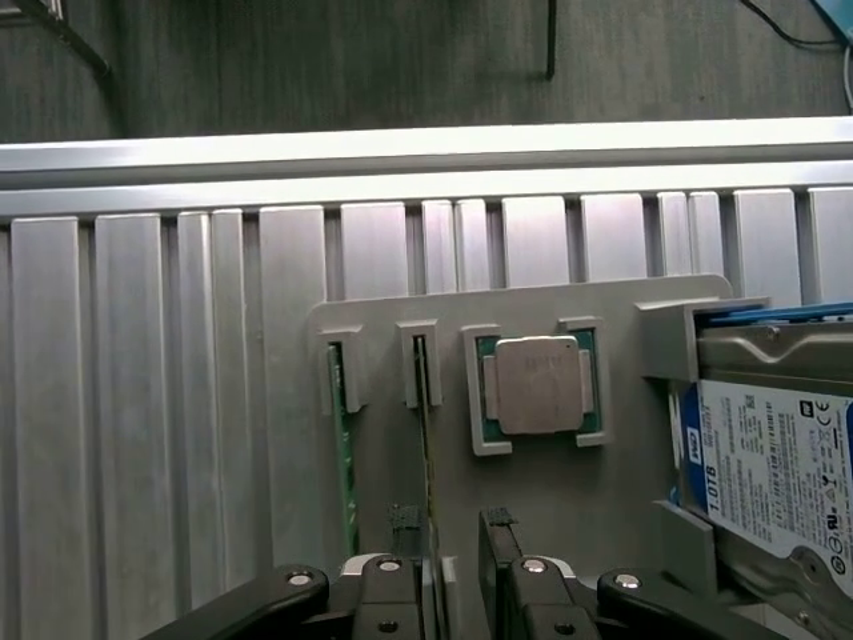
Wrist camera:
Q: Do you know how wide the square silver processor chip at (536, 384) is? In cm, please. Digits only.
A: 3.8
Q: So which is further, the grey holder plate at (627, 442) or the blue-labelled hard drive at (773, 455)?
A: grey holder plate
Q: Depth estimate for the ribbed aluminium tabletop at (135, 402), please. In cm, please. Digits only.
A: 25.0
